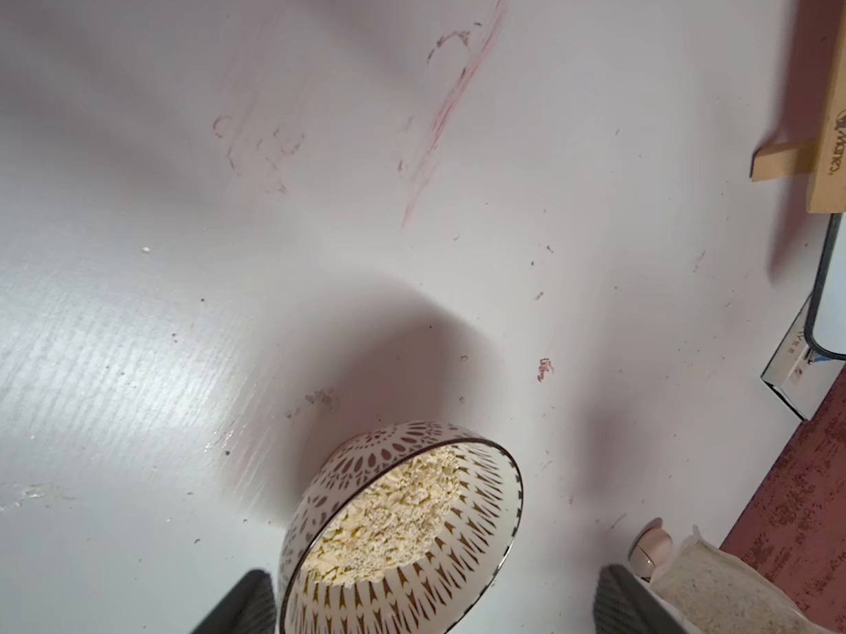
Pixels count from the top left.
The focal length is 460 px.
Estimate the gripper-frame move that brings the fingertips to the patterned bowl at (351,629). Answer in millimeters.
Left 39 millimeters, down 124 millimeters, forward 69 millimeters.

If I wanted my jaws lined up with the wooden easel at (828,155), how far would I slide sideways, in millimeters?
Right 239 millimeters.

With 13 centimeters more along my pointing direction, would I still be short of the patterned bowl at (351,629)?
No.

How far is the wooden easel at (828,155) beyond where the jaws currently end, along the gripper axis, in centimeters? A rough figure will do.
23 centimeters.

